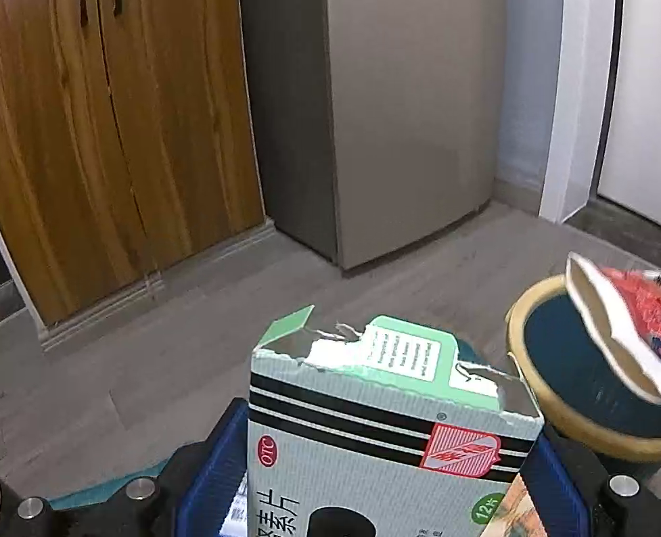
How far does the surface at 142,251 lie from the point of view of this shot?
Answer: 843 mm
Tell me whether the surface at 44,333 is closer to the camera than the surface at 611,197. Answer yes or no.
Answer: yes
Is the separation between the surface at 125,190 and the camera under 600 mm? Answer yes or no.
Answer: no
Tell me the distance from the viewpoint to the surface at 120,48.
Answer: 634 mm
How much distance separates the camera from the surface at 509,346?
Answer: 357 mm
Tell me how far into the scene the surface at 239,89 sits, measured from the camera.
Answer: 837 mm
